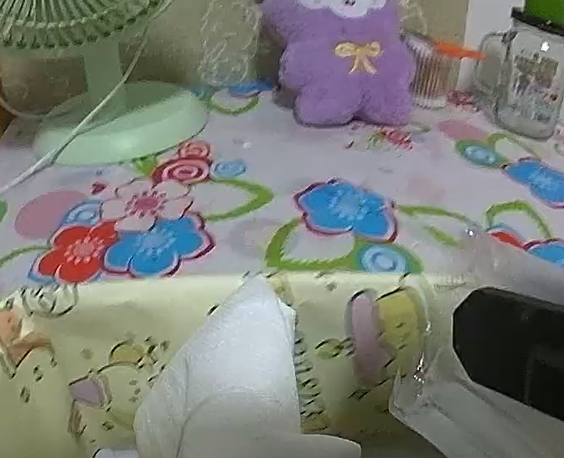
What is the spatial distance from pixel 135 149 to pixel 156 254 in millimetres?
149

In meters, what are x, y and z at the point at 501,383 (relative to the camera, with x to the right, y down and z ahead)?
(0.041, 0.026, 0.085)

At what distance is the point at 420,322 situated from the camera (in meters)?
0.17

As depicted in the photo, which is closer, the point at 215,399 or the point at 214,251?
the point at 215,399

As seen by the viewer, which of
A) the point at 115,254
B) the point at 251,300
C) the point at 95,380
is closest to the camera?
the point at 251,300

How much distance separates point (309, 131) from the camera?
490 mm

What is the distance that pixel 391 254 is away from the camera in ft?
1.10

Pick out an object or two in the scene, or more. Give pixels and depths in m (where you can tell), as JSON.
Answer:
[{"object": "folded white foam sheet", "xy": [248, 426], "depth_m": 0.097}, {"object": "bag", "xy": [504, 451]}]

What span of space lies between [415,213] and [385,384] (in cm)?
22.1

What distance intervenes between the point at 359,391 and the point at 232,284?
0.211 ft

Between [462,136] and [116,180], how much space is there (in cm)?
33.9

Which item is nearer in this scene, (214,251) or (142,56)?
(214,251)

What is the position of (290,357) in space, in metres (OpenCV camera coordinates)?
(0.002, 0.030, 0.120)

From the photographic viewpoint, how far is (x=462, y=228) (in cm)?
36.8

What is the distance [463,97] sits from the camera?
2.019 feet

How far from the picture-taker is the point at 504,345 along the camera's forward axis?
0.09 metres

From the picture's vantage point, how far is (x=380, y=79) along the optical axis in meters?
0.49

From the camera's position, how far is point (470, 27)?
602mm
